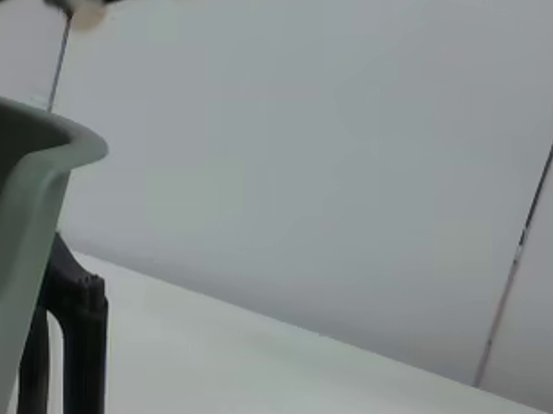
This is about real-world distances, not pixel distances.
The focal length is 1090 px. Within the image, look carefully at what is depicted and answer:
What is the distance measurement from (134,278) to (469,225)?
0.853 feet

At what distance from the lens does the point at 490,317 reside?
0.845 meters

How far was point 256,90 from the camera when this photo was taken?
33.26 inches

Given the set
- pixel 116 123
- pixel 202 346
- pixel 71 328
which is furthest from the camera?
pixel 116 123

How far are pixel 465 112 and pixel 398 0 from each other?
3.76 inches

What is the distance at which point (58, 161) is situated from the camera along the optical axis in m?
0.248

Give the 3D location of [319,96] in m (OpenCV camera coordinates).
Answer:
(0.033, -0.084, 0.837)

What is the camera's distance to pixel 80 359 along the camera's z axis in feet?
1.475

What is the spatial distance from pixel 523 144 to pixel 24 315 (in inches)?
23.58

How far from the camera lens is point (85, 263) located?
863mm

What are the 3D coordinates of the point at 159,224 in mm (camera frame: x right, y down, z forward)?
(-94, 14, 878)

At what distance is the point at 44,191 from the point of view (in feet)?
0.780

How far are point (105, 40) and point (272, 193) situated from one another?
0.589 feet

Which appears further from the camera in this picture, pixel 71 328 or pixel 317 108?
pixel 317 108

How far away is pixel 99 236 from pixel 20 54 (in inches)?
6.29

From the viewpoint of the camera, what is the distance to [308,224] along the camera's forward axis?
0.856 meters

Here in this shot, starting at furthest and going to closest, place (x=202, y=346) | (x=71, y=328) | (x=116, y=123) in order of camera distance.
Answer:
(x=116, y=123)
(x=202, y=346)
(x=71, y=328)

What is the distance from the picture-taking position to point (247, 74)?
84.4 cm

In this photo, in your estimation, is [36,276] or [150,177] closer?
[36,276]

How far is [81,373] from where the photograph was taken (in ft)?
1.480

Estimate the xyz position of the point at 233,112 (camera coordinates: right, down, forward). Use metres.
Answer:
(-0.033, -0.074, 0.851)

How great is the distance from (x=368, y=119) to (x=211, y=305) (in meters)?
0.186

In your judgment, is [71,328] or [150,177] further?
[150,177]
